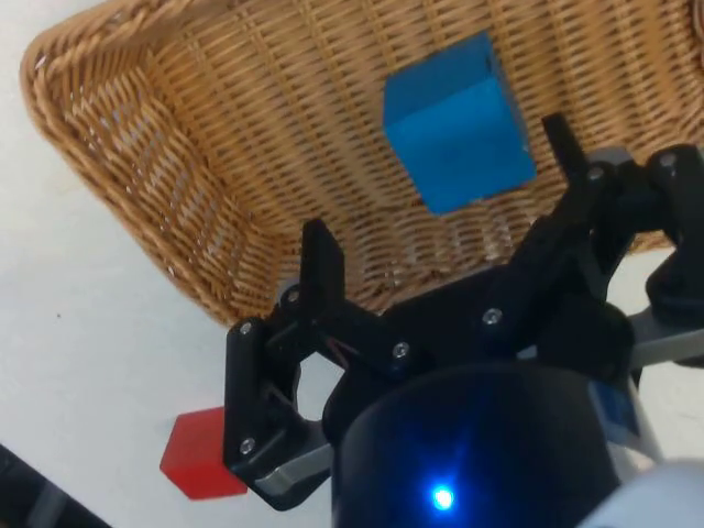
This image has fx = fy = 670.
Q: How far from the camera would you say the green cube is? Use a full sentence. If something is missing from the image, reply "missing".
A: missing
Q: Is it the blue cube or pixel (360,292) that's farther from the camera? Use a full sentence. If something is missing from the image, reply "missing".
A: Seen from the camera, of the blue cube and pixel (360,292) the further one is pixel (360,292).
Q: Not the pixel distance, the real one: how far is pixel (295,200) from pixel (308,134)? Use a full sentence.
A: Going straight from pixel (295,200) to pixel (308,134) covers 0.041 m.
